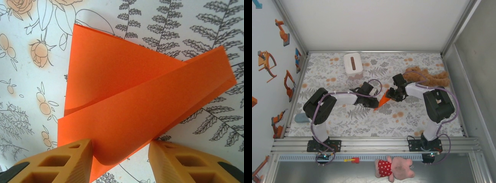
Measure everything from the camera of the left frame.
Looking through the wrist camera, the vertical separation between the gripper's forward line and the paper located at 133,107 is 30 mm up.
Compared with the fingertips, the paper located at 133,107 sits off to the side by 5 mm to the right.
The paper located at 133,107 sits 78 mm from the camera.
